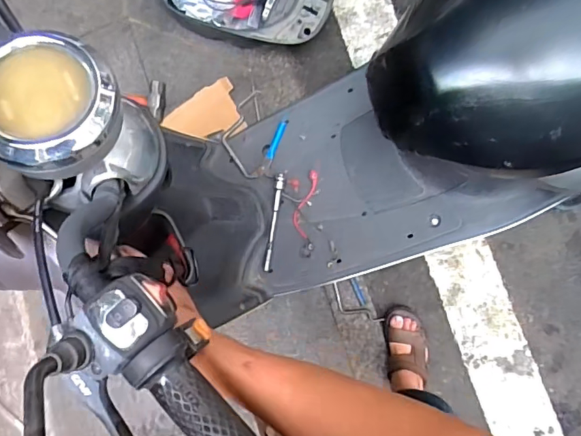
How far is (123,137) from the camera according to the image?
485 mm

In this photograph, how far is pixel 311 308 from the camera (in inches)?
51.38

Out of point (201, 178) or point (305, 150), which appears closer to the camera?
point (201, 178)

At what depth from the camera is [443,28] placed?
1.995 ft

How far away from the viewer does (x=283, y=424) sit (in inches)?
14.53

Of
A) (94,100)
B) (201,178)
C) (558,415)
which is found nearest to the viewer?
(94,100)

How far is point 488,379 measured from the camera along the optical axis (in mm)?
1214

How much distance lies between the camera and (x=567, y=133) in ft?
1.926

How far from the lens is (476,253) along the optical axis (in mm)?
1233

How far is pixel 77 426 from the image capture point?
4.402 feet

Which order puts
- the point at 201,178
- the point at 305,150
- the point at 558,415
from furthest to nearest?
the point at 558,415 → the point at 305,150 → the point at 201,178

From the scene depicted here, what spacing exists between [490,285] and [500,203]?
1.343 ft

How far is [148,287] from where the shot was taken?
342 millimetres

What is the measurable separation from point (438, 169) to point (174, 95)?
833mm

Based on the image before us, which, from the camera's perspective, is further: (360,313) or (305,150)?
(360,313)

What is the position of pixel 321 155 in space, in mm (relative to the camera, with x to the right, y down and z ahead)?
(65, -130, 1022)

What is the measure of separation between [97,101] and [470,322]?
1.108 meters

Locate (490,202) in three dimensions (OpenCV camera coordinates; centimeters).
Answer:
(36.2, -2.8, 89.6)

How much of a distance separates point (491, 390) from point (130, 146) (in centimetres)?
108.9

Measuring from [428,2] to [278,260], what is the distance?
0.568 metres

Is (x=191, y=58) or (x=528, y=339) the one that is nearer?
(x=528, y=339)

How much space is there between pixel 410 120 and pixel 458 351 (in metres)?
0.810

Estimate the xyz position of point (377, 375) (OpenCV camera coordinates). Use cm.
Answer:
(22.1, 40.3, 126.1)
